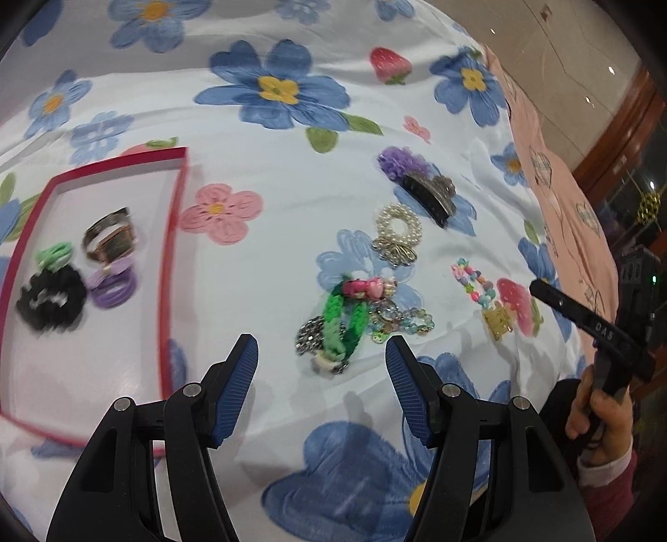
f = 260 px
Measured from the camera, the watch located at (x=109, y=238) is 16.1 centimetres away.
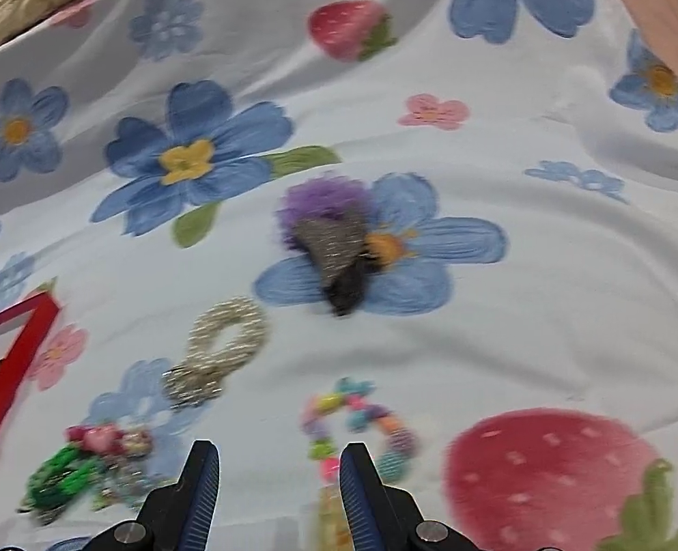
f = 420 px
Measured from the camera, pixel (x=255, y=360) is 25.7 centimetres away.
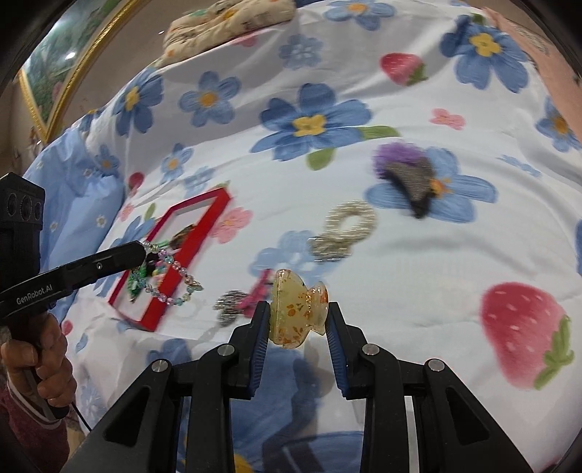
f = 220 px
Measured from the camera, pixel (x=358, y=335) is 8.7 centimetres away.
